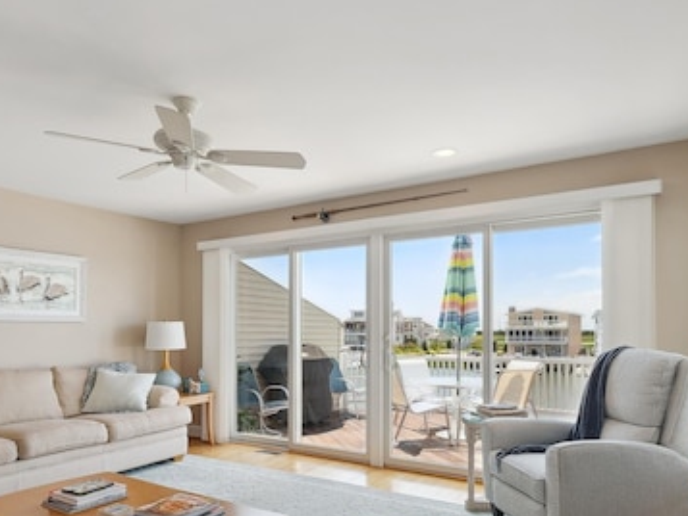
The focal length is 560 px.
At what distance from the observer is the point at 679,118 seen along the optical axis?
3.33 m

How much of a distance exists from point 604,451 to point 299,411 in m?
3.17

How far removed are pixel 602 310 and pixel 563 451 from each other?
1.49m

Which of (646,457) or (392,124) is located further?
(392,124)

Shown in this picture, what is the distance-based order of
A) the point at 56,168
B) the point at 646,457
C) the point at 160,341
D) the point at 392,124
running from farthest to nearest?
the point at 160,341
the point at 56,168
the point at 392,124
the point at 646,457

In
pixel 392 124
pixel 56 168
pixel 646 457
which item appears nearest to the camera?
pixel 646 457

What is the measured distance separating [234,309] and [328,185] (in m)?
1.84

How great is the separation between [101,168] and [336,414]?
291 cm

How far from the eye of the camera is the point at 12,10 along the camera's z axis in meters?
2.11

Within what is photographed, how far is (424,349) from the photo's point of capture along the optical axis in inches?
181

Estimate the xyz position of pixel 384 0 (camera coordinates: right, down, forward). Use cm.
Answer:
(14, -93, 214)

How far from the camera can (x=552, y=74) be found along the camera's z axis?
2746mm

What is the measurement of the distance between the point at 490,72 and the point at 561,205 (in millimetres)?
1629

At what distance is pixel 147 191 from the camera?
4.65 m

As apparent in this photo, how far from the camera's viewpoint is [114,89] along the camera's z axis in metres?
2.75

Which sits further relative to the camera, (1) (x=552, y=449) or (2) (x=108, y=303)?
(2) (x=108, y=303)

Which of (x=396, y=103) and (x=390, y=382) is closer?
(x=396, y=103)

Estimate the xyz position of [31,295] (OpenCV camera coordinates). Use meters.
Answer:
(-2.70, 0.33, 4.62)

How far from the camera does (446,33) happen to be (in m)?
2.37

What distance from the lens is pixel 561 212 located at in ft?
13.4

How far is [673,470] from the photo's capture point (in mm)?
2618

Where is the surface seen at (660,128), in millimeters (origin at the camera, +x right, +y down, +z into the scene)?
(1845, -744, 3477)

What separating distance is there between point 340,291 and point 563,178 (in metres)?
2.08
